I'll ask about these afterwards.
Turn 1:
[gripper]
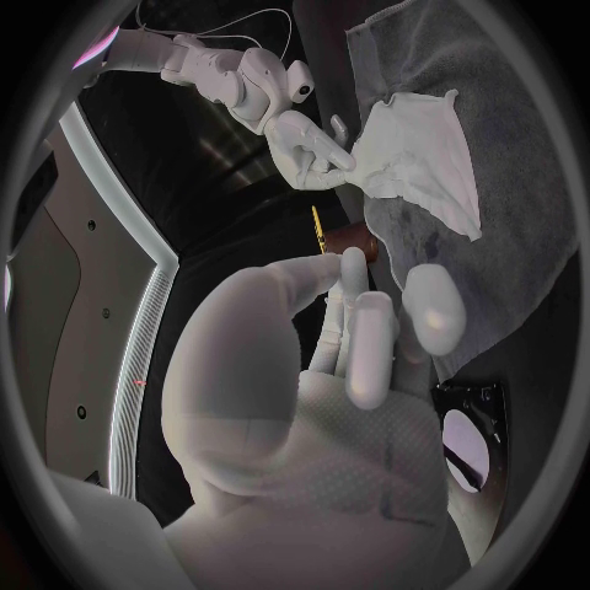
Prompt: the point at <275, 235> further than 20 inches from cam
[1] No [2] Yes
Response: 2

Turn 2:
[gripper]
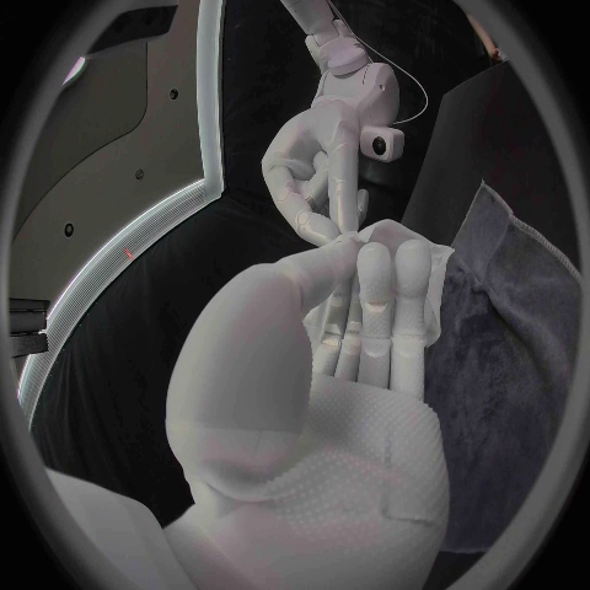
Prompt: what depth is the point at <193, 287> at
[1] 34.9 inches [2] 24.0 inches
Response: 1

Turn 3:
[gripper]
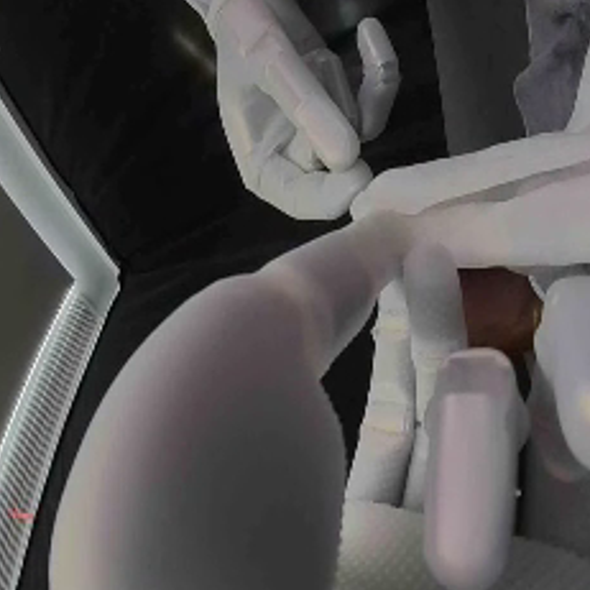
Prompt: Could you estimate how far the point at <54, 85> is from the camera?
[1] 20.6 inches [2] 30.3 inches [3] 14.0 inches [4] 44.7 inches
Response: 4

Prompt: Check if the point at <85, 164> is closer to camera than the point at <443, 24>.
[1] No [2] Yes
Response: 1

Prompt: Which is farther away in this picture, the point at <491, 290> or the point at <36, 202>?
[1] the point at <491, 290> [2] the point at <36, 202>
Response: 2

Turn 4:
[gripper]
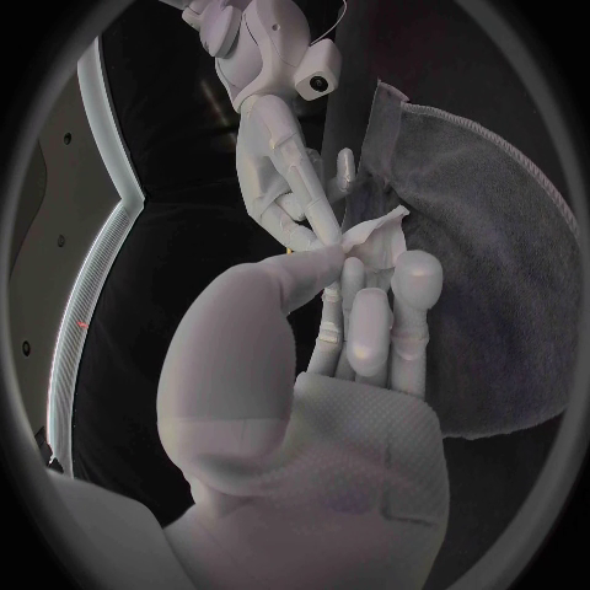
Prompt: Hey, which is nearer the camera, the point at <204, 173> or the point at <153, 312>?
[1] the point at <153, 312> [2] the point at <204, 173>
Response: 1

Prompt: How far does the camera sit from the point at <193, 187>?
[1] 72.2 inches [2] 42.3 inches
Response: 2

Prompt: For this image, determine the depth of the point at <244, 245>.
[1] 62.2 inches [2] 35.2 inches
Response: 2

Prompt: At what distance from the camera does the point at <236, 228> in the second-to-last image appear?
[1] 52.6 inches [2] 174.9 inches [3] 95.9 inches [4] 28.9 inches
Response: 1

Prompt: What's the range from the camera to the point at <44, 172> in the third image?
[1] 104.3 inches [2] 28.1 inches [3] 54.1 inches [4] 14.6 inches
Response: 3

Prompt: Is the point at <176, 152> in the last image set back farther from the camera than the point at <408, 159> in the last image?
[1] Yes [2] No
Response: 1

